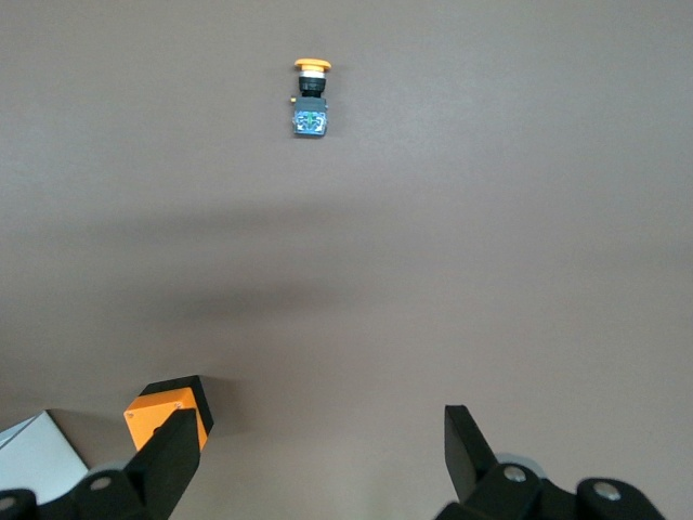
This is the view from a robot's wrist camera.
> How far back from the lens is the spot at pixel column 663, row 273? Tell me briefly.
20.9 in, roughly.
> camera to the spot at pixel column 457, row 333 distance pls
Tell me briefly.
Maybe 21.4 in.
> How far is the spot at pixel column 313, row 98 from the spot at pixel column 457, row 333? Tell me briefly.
Around 13.2 in.
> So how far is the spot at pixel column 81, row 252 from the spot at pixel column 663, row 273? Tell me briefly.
Straight line: 28.7 in.
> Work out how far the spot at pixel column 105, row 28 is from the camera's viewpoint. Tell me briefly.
Looks like 17.7 in.
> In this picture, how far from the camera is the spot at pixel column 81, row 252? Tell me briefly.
20.0 in from the camera.
